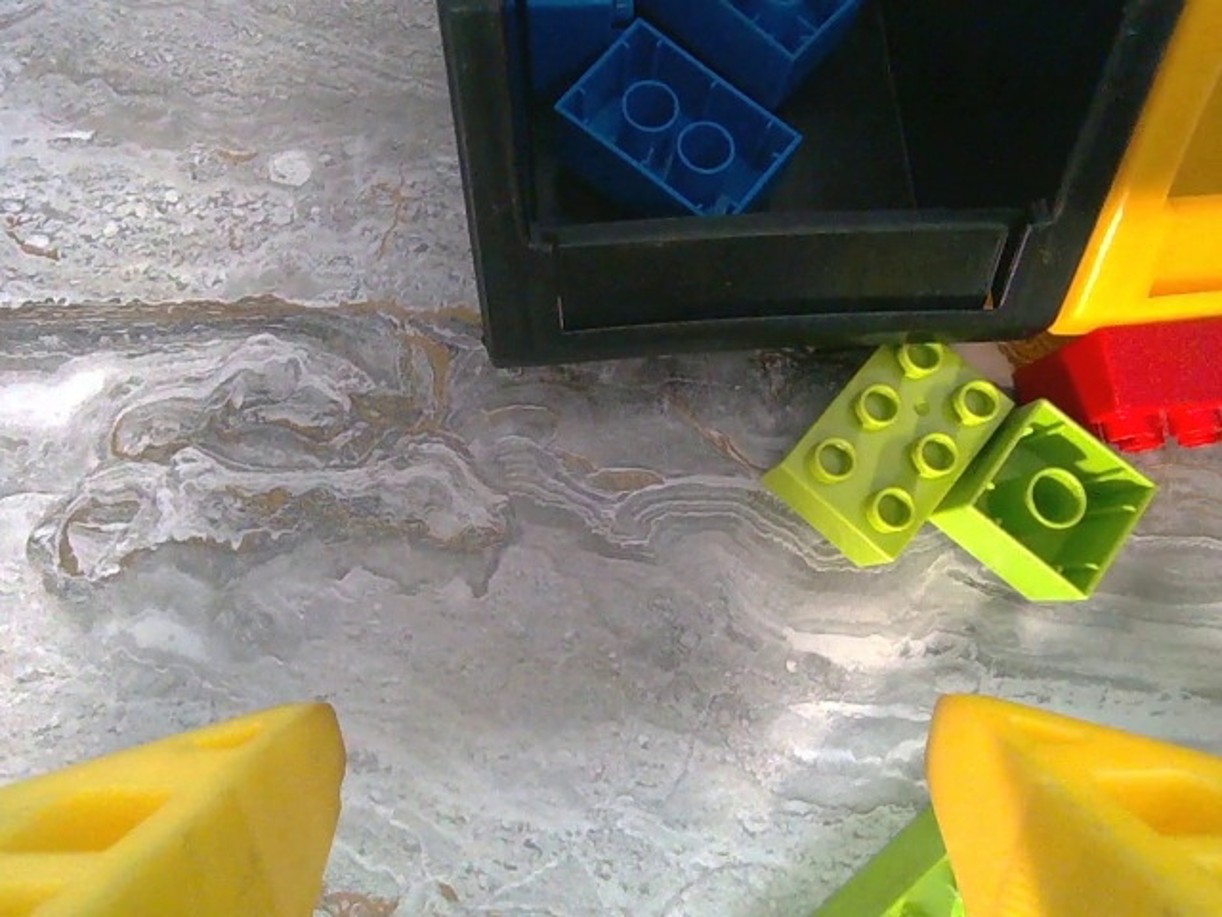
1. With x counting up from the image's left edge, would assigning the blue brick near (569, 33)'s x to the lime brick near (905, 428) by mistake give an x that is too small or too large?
too small
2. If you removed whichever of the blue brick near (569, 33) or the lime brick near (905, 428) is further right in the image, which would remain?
the blue brick
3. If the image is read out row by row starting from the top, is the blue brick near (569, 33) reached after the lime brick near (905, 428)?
no
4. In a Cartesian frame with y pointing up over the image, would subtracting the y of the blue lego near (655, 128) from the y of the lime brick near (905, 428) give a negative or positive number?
negative
